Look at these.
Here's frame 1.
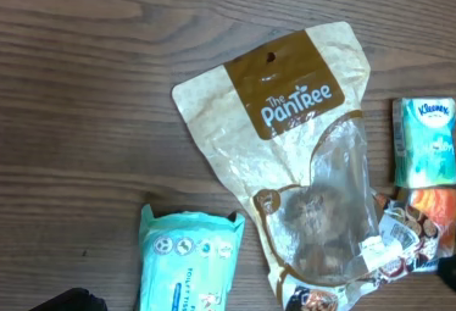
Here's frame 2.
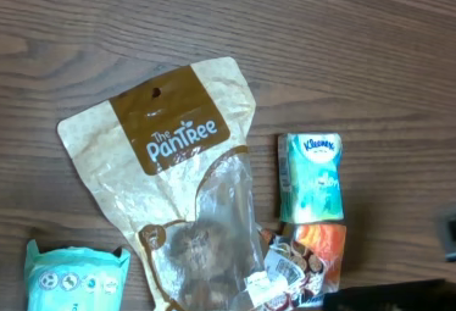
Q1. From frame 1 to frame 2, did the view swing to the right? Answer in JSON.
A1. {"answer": "yes"}

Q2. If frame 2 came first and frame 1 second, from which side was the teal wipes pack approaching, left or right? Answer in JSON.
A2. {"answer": "left"}

